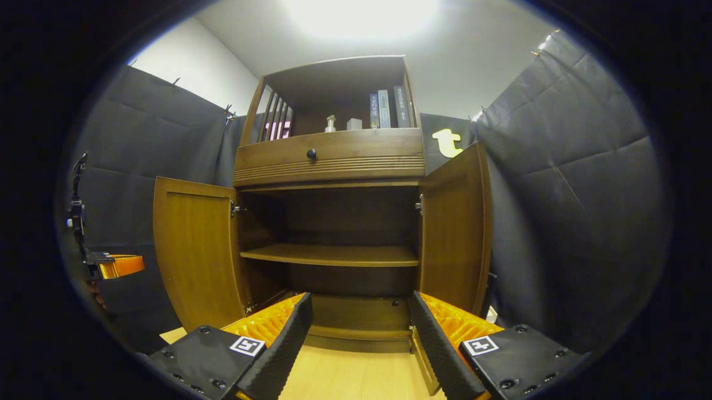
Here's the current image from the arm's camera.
the spot at (x=297, y=225) z distance from camera ... 0.88m
the spot at (x=376, y=167) camera distance ... 0.49m
the spot at (x=284, y=169) vs the spot at (x=350, y=113) nearer ... the spot at (x=284, y=169)
the shoe cabinet at (x=336, y=232) range from camera ... 0.87m
the spot at (x=462, y=238) range from camera ... 0.23m
range to the spot at (x=497, y=281) ... 0.82m
